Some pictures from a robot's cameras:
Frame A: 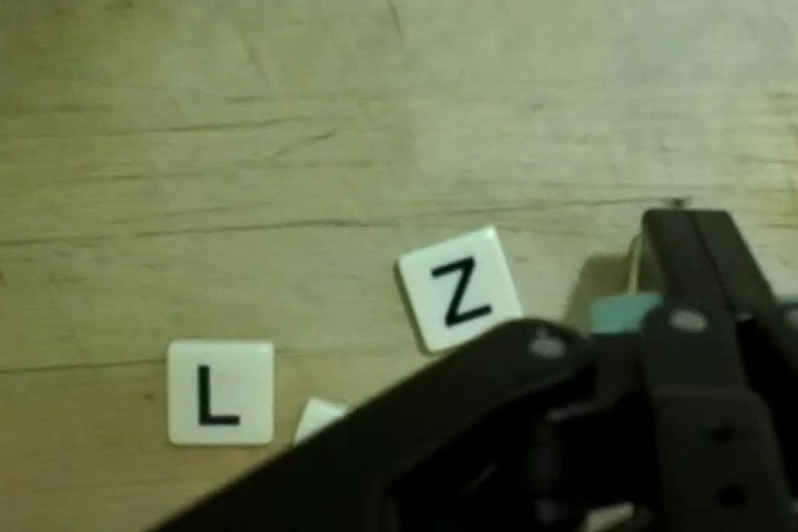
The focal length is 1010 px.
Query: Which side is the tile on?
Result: left
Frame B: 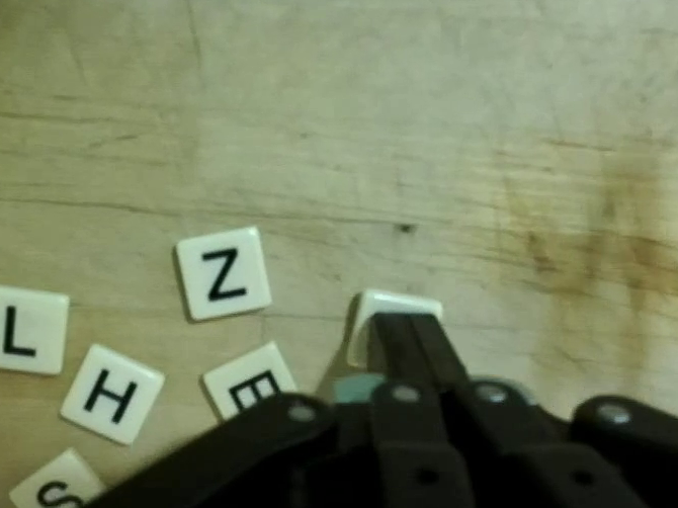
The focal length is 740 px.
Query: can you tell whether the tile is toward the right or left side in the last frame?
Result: left
